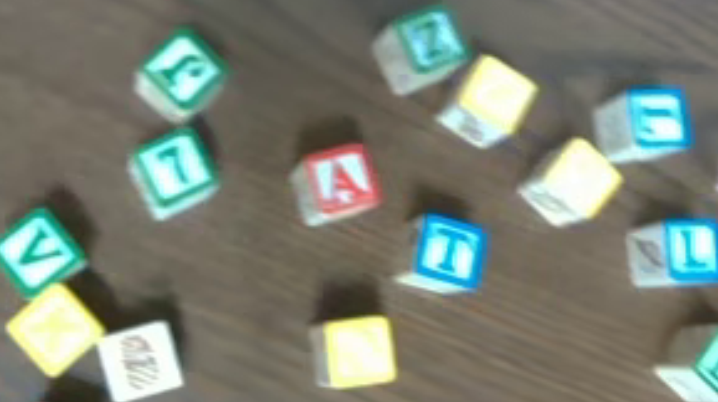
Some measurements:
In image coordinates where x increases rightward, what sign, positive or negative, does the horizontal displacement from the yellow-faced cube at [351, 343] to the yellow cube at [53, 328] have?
negative
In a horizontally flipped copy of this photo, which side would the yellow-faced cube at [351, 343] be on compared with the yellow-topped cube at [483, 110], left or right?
right
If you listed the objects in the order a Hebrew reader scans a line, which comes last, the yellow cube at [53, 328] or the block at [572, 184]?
the yellow cube
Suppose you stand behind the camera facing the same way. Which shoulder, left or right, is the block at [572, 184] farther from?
left
